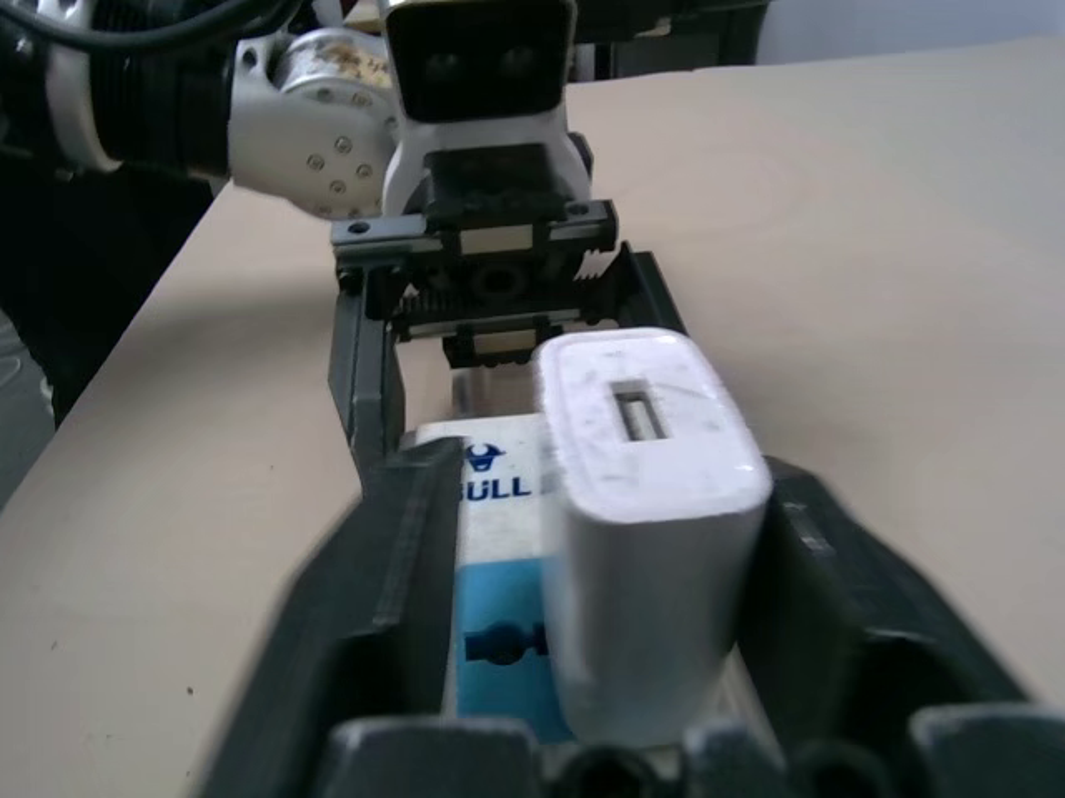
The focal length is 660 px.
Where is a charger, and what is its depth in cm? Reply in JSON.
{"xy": [649, 517], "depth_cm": 7.0}
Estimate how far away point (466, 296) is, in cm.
18.5
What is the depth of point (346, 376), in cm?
15.3
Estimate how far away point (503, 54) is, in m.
0.152
